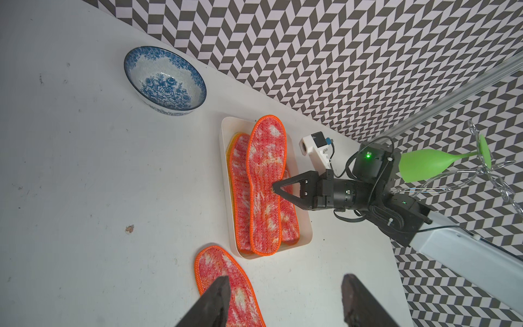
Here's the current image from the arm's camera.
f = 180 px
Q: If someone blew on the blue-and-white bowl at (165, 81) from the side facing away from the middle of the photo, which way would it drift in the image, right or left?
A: right
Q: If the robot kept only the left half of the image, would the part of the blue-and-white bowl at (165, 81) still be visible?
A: yes
